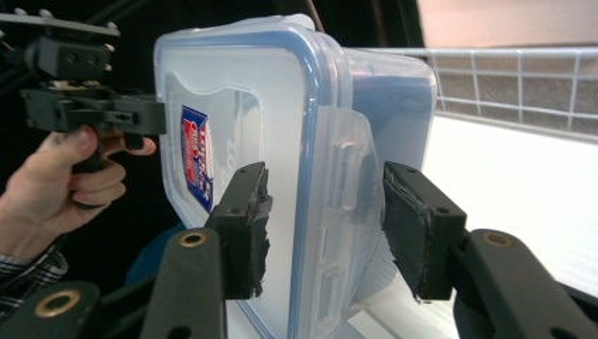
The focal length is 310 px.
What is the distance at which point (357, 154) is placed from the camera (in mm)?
93

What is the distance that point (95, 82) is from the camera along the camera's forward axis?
0.887 ft

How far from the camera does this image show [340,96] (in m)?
0.085

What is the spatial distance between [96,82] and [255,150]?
22.7cm

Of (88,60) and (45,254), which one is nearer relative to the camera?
(88,60)

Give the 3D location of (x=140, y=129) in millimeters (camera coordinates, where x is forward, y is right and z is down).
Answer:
(225, -116, -30)

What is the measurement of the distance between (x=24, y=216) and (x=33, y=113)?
0.096m

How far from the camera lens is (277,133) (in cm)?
10.3

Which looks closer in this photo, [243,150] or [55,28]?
[243,150]

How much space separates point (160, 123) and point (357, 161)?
0.185 m

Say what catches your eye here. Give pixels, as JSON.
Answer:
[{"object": "sticker", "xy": [198, 157]}]

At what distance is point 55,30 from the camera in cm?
23.9

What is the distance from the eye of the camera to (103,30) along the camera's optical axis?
0.262 m

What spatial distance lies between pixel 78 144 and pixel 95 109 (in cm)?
3.4

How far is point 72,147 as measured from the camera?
0.775 feet

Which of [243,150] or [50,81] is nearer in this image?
[243,150]

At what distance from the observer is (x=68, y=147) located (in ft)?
0.776

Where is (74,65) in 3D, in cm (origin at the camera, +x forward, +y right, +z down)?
(24.7, -18.2, -8.5)
